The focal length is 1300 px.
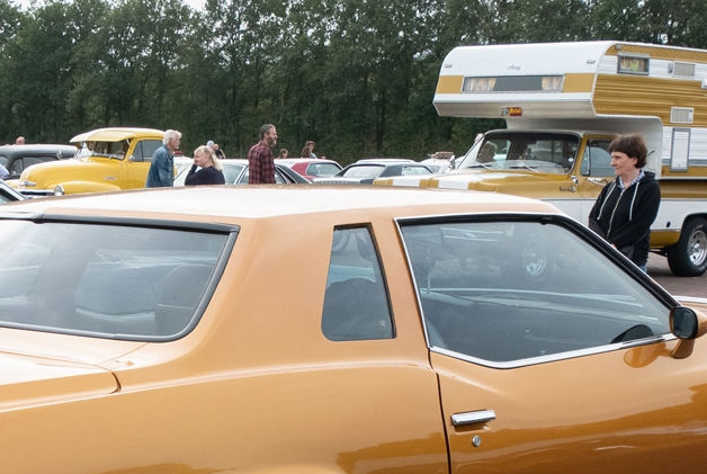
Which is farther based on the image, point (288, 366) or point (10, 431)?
point (288, 366)

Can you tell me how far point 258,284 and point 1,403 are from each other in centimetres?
84

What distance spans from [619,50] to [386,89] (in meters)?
47.9

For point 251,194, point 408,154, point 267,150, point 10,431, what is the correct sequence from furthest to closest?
point 408,154, point 267,150, point 251,194, point 10,431

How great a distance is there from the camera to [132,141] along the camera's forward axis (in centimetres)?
2705

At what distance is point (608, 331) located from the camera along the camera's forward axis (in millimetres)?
4410

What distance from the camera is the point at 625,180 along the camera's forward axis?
8.80 m

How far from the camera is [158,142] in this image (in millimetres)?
27873

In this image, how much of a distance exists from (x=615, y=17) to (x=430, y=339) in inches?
2337

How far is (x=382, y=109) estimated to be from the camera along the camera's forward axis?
6553cm

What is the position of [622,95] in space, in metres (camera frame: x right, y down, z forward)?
(3.42, -1.81, 17.46)

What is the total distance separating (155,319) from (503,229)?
142 cm

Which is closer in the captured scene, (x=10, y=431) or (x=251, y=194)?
(x=10, y=431)

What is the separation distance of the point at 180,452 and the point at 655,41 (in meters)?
61.6

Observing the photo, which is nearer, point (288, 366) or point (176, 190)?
point (288, 366)

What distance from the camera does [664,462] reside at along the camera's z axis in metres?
4.21

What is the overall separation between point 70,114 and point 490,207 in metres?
73.8

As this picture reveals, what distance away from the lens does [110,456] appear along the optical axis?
2.88m

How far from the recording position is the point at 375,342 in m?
3.61

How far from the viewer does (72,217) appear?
4.02m

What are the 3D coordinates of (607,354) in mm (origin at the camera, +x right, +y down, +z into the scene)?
(796, 373, 4233)

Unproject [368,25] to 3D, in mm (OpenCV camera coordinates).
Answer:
(662, -10359, 65173)

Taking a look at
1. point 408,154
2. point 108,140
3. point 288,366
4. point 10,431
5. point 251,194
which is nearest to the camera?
point 10,431
